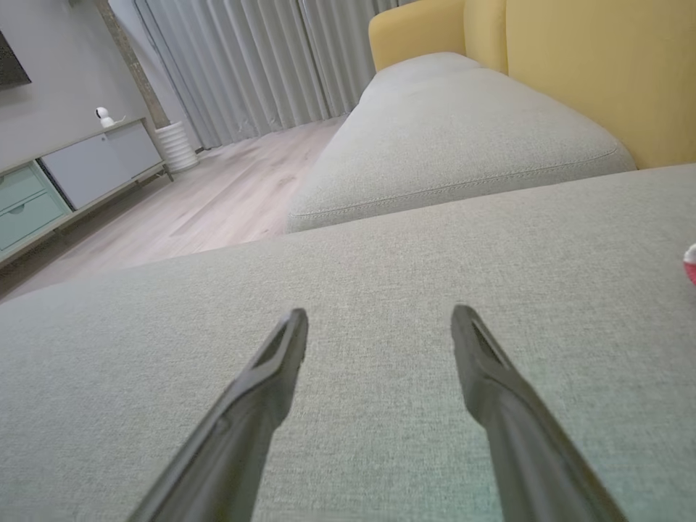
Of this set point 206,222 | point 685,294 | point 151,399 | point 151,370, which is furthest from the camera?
point 206,222

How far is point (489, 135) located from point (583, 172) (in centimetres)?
15.8

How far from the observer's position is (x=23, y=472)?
0.208 m

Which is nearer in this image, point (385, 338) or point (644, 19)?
point (385, 338)

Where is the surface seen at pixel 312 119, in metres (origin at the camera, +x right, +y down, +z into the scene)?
(-0.338, -1.379, 3.658)

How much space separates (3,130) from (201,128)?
1914 mm

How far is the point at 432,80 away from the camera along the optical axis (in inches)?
47.16

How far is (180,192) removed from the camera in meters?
2.565

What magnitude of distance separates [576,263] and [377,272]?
13.7 cm

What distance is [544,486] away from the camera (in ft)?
0.176

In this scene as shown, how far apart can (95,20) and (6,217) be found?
1935mm

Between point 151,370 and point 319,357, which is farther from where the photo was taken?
point 151,370

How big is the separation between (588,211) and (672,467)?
21.5 cm

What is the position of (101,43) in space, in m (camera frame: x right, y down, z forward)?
(-1.868, -1.646, 2.892)

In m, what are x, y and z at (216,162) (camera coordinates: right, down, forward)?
(-1.112, -0.835, 3.194)

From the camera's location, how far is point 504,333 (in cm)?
18.9

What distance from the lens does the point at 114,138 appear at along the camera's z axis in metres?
2.490

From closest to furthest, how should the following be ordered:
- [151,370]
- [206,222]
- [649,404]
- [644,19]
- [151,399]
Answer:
[649,404], [151,399], [151,370], [644,19], [206,222]

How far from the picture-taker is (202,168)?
311.8cm

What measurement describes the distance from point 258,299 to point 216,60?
12.859 ft

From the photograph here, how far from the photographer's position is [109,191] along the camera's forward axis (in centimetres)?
239.5

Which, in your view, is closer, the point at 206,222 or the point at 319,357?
the point at 319,357

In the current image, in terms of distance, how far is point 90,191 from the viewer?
2270 mm
